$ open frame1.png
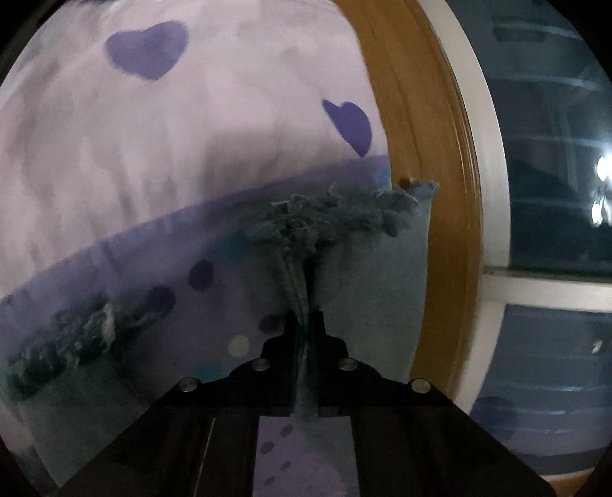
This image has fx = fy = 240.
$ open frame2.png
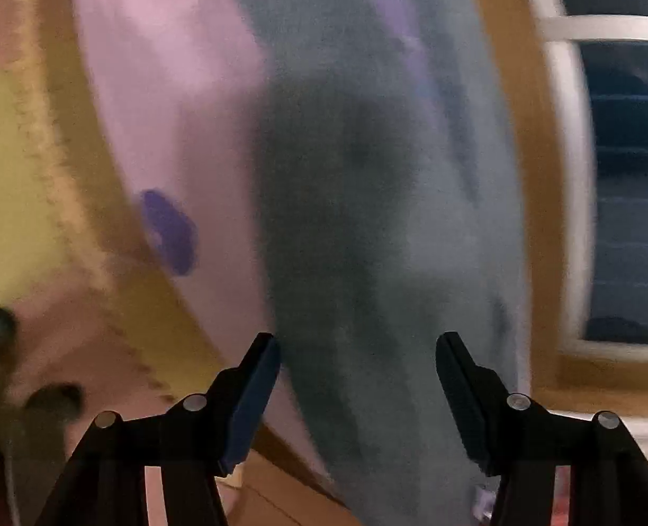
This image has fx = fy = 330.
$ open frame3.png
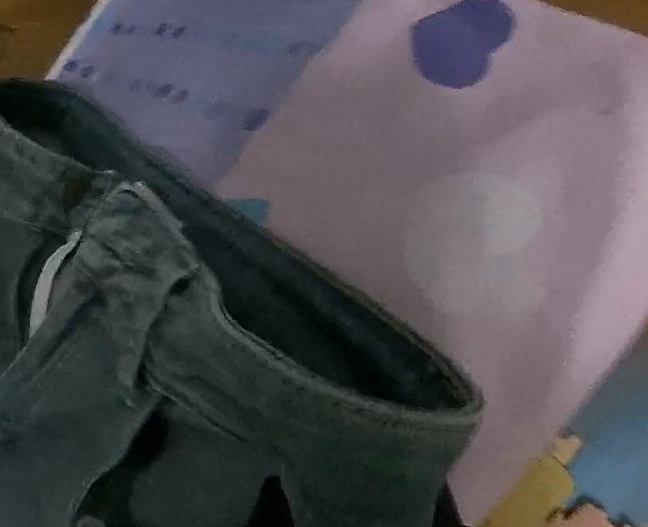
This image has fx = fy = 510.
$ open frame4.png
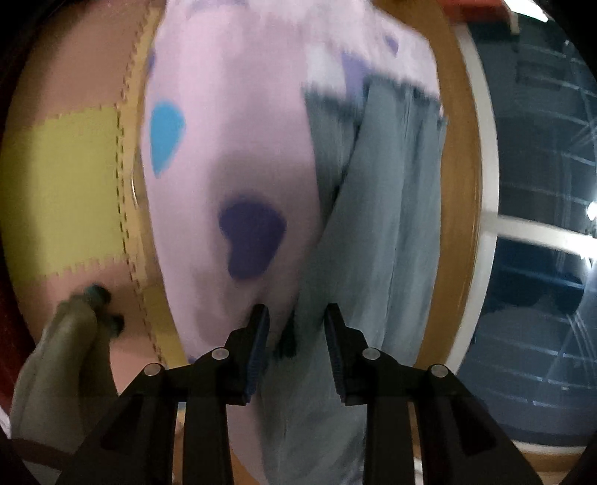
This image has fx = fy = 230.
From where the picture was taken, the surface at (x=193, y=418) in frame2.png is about 2.9 in away.
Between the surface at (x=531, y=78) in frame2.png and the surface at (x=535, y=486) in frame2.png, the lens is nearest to the surface at (x=535, y=486) in frame2.png.
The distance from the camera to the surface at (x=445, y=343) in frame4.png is 15.6 in.
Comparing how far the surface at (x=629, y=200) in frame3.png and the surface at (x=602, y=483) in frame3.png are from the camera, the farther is the surface at (x=602, y=483) in frame3.png.
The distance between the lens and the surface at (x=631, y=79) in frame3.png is 4.5 in.
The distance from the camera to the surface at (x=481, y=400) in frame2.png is 3.0 in.
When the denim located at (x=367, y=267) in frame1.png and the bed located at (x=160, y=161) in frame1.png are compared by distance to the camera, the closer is the bed.
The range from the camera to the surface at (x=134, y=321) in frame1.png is 3.0 in.
